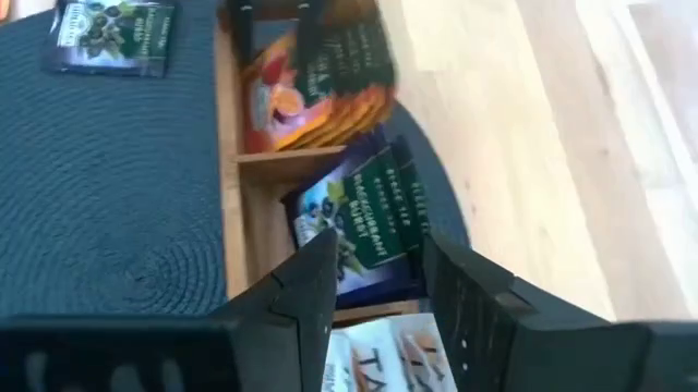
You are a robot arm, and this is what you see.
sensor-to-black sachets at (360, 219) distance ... 153 mm.
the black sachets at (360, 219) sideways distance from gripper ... 6 mm left.
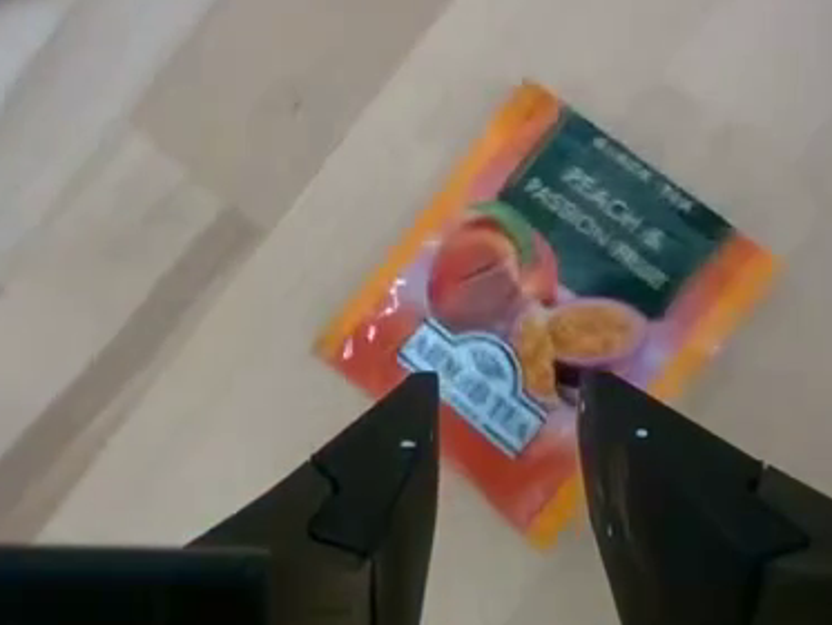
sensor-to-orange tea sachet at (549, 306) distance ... 144 mm.
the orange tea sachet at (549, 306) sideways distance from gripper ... 15 mm right.
